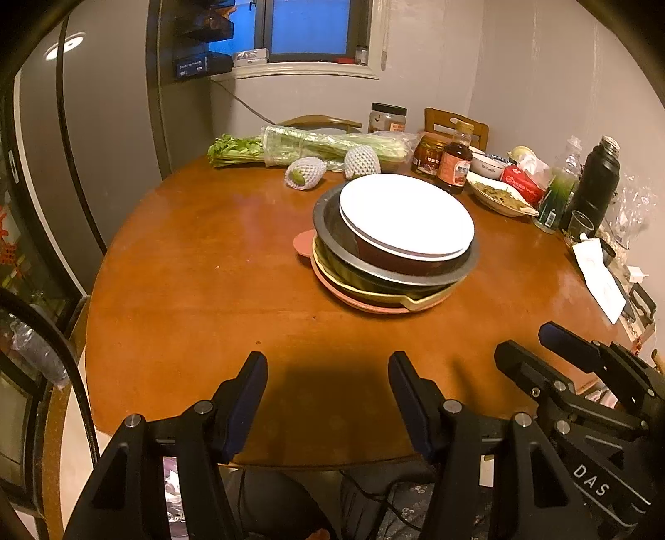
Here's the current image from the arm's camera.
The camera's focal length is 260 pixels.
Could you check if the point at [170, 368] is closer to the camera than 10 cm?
Nope.
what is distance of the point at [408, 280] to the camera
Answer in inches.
Roughly 6.4 in.
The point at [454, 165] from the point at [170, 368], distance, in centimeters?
Roughly 52.7 cm.
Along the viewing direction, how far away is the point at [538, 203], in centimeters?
Roughly 40.1 cm.
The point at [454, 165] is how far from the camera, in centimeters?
Roughly 40.3 cm.
